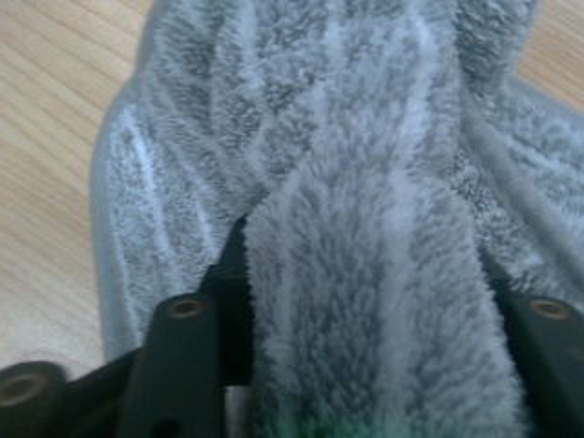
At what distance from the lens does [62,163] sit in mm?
129

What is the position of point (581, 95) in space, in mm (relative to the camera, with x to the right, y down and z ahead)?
(88, -38, 117)

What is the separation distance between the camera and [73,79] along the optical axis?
0.134m

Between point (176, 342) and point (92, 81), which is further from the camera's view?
point (92, 81)

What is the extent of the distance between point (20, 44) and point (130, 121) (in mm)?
69

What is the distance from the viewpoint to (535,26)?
122mm

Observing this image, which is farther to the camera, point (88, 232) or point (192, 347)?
point (88, 232)

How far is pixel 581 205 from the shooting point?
0.093 metres

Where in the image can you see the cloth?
(358,183)

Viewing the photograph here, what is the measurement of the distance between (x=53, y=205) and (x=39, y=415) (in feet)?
0.293

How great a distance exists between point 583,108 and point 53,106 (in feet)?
0.542

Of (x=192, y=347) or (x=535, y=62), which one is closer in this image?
(x=192, y=347)

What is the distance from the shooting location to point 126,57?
0.133 meters

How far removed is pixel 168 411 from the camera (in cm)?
5.3

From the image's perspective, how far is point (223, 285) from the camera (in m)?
0.078

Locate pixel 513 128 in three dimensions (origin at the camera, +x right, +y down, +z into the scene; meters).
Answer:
(0.055, -0.023, 0.096)

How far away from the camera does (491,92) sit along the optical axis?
98 millimetres

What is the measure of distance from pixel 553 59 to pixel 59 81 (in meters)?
0.160
